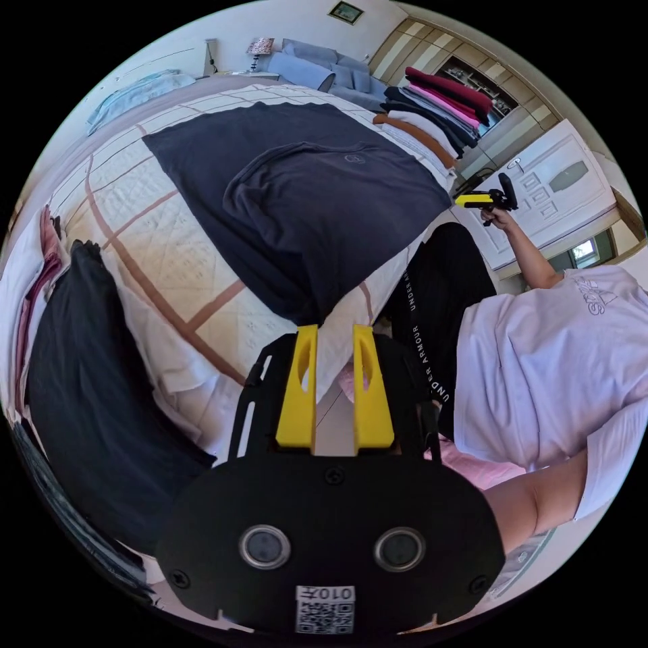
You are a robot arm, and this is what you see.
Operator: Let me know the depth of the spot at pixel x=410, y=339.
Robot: 44.3 cm
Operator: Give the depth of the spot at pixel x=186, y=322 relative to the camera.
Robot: 16.0 cm
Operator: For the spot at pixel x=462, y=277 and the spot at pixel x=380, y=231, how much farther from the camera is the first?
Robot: 19.8 cm
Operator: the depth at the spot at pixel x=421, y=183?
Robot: 38.0 cm
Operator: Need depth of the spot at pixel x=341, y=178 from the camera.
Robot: 27.3 cm
